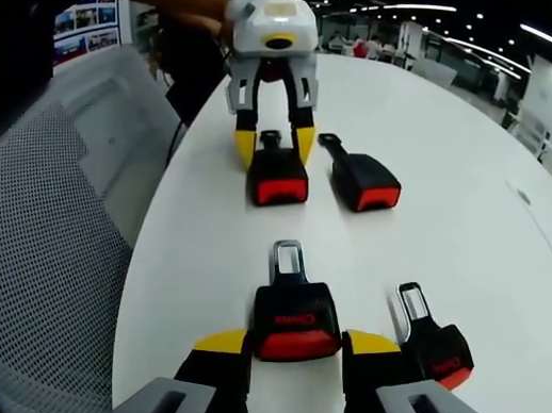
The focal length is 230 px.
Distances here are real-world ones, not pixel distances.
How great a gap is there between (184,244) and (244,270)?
62 mm

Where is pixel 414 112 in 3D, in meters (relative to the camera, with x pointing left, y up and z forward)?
(-0.343, 0.248, 0.462)

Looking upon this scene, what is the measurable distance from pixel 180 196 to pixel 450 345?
0.896ft

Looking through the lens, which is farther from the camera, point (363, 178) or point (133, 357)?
point (363, 178)

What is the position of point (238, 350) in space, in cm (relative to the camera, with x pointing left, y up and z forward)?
(1.6, -5.8, 7.8)

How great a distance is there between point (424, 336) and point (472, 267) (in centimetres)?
11.6

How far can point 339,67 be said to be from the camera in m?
0.866

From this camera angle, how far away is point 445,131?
1.297 feet

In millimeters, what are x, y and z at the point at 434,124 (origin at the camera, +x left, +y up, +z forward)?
(-373, 208, 421)

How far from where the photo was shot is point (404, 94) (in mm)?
605

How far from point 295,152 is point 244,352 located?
204 mm

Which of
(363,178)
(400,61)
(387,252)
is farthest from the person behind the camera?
(400,61)

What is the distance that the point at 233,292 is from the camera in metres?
0.154

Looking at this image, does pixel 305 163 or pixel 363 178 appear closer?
pixel 363 178

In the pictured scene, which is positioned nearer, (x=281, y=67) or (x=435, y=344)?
(x=435, y=344)

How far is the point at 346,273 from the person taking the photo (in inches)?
6.42

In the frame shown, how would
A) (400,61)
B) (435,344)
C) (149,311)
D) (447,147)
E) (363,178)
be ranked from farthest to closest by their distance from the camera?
(400,61), (447,147), (363,178), (149,311), (435,344)

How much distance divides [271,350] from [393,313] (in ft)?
0.310

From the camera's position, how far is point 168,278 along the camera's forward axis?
0.161m

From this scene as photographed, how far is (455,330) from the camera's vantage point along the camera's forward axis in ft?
0.316

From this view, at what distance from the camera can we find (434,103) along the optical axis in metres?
0.582

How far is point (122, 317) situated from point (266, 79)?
11.46 inches

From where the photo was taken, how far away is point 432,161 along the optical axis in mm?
288
